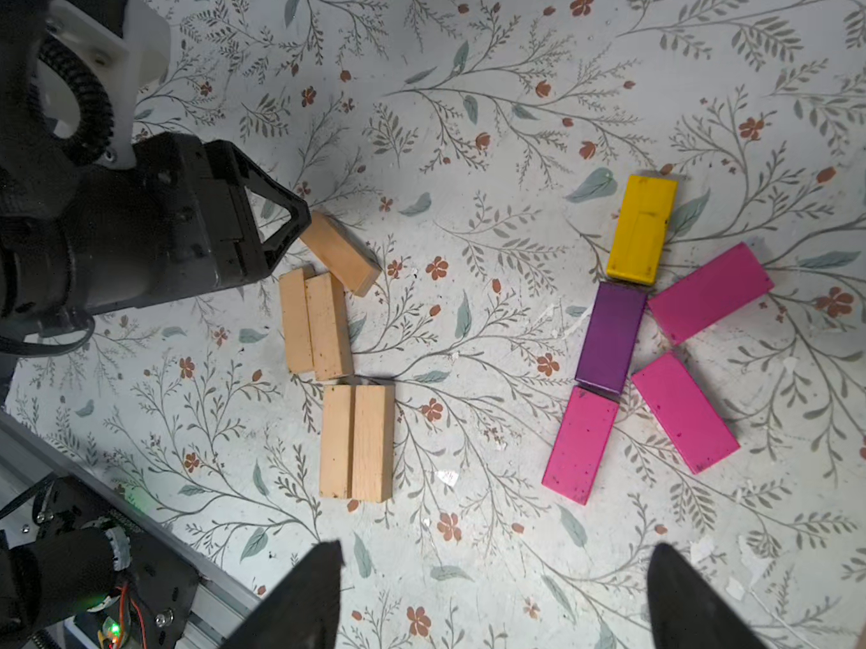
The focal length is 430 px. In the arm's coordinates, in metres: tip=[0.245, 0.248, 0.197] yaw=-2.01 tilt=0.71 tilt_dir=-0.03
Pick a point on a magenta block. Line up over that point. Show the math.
Magenta block: at (581, 445)
Spot straight below the gripper: (591, 468)
Error right in the picture ≈ -0.006 m
Error up in the picture ≈ 0.012 m
Picture right, in the arm's axes = (cos(yaw), sin(yaw)) = (cos(-2.01), sin(-2.01)) = (-0.425, -0.905)
Picture up, in the arm's axes = (-sin(yaw), cos(yaw)) = (0.905, -0.425)
Move = error right · picture right + error up · picture up = -0.006 · (-0.425, -0.905) + 0.012 · (0.905, -0.425) = (0.013, 0.000) m
New position = tip + move = (0.245, 0.248) + (0.013, 0.000) = (0.258, 0.248) m
Distance to move = √(0.013² + 0.000²) = 0.013 m
Lined up already (within 0.02 m)? 0.013 < 0.02, so yes
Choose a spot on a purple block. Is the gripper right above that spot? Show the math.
Purple block: at (610, 335)
Spot straight below the gripper: (591, 468)
Error right in the picture ≈ 0.014 m
Error up in the picture ≈ 0.073 m
Picture right, in the arm's axes = (cos(yaw), sin(yaw)) = (cos(-2.01), sin(-2.01)) = (-0.425, -0.905)
Picture up, in the arm's axes = (-sin(yaw), cos(yaw)) = (0.905, -0.425)
Move = error right · picture right + error up · picture up = 0.014 · (-0.425, -0.905) + 0.073 · (0.905, -0.425) = (0.060, -0.044) m
New position = tip + move = (0.245, 0.248) + (0.060, -0.044) = (0.305, 0.204) m
Distance to move = √(0.060² + (-0.044)²) = 0.074 m
Lined up (within 0.02 m)? 0.074 ≥ 0.02, so no
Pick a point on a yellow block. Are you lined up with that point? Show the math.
Yellow block: at (640, 229)
Spot straight below the gripper: (591, 468)
Error right in the picture ≈ 0.034 m
Error up in the picture ≈ 0.133 m
Picture right, in the arm's axes = (cos(yaw), sin(yaw)) = (cos(-2.01), sin(-2.01)) = (-0.425, -0.905)
Picture up, in the arm's axes = (-sin(yaw), cos(yaw)) = (0.905, -0.425)
Move = error right · picture right + error up · picture up = 0.034 · (-0.425, -0.905) + 0.133 · (0.905, -0.425) = (0.106, -0.087) m
New position = tip + move = (0.245, 0.248) + (0.106, -0.087) = (0.351, 0.161) m
Distance to move = √(0.106² + (-0.087)²) = 0.137 m
Lined up (within 0.02 m)? 0.137 ≥ 0.02, so no
